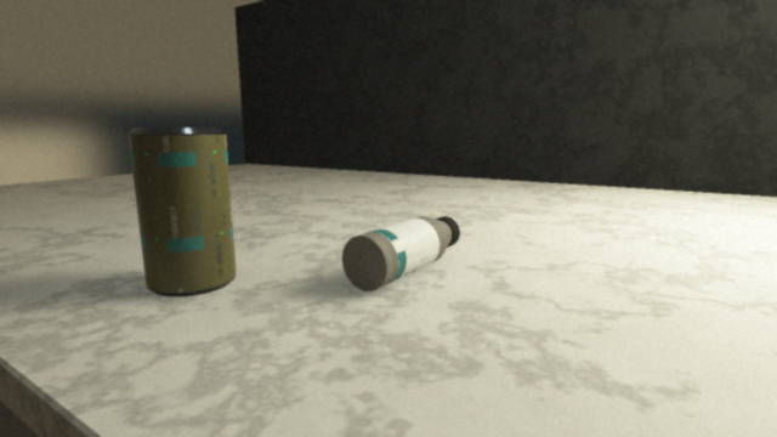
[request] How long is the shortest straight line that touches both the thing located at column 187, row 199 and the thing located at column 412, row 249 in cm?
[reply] 9 centimetres
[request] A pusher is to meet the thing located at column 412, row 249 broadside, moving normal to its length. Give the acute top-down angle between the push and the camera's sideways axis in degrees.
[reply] 36°
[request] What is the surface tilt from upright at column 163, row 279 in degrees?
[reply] 0°
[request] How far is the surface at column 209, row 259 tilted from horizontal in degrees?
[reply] 90°
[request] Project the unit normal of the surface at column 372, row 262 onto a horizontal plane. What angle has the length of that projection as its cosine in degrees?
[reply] 0°
